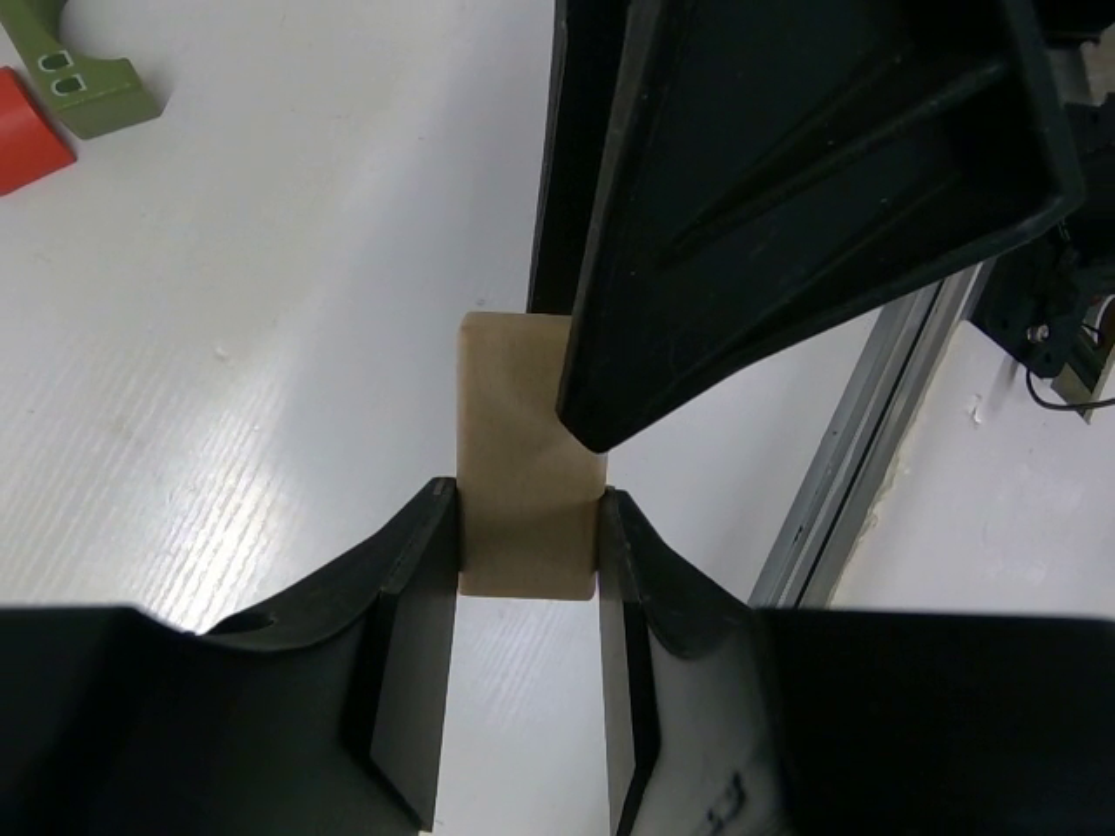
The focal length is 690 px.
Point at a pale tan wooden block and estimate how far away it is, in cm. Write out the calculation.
Location: (528, 479)
Edges: (531, 314), (531, 596)
Apparent size = 596 − 314 = 282 px
Physical size ≈ 6.0 cm
Depth = focal length × physical size / apparent size = 690 × 6.0 / 282 = 14.7 cm
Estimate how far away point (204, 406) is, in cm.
27.3
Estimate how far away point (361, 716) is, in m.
0.075
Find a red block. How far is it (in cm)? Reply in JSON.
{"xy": [32, 152], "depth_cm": 24.1}
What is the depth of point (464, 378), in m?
0.131
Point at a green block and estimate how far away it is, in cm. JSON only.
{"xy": [98, 96], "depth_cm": 23.1}
